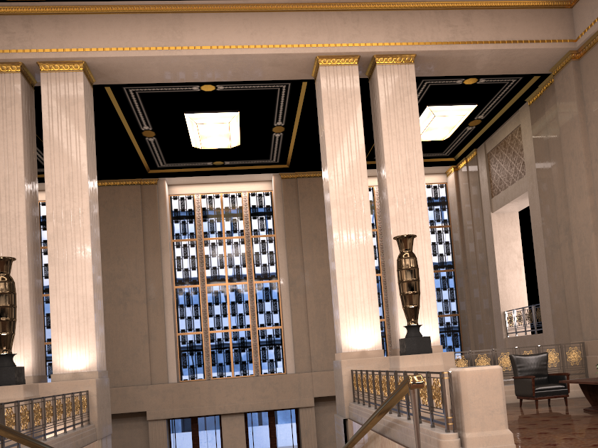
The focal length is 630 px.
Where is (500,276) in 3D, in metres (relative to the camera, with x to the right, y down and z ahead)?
(5.18, 1.34, 15.97)

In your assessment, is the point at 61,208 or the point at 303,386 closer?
the point at 61,208

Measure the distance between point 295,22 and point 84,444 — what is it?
25.8 ft

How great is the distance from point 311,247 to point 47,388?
929 cm

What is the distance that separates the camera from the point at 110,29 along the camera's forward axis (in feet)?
36.9

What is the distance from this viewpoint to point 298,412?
1677 centimetres

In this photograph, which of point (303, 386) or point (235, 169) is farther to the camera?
point (235, 169)

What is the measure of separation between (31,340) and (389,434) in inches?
246

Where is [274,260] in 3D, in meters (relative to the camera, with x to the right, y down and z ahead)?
(-0.70, 1.06, 18.21)

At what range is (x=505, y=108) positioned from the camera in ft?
48.9

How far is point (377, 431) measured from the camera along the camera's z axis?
7.75 metres

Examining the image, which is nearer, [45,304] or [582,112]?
[582,112]

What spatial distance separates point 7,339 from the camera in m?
8.81

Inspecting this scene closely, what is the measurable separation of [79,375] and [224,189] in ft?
30.4

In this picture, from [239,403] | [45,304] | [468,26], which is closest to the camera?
[468,26]

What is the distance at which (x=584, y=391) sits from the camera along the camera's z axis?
333 inches

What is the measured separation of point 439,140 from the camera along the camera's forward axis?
55.3ft

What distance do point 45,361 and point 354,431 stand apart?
1100cm

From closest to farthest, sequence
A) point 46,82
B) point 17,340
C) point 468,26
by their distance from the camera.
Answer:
point 17,340 → point 46,82 → point 468,26

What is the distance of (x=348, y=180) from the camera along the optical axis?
11.2m

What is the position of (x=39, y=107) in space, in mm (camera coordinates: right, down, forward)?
(-5092, -2252, 12863)

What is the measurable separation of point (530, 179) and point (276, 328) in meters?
7.91

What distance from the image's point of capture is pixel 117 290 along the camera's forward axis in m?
17.0
